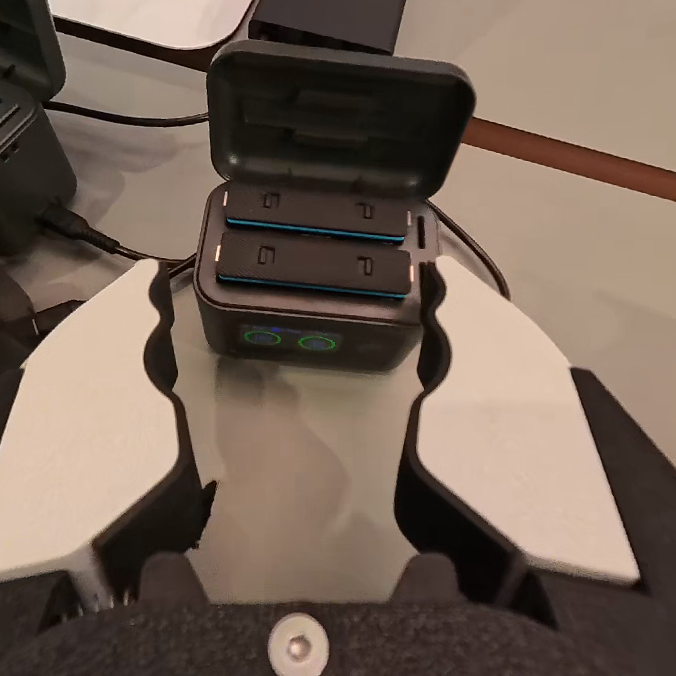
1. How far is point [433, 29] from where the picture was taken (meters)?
0.273m
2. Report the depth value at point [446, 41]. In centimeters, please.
27.1cm
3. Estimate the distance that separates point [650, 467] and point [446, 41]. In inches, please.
10.5in
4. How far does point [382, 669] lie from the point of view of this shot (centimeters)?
5.2cm
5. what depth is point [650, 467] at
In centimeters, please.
7.8cm
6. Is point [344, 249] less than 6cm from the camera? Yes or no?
no
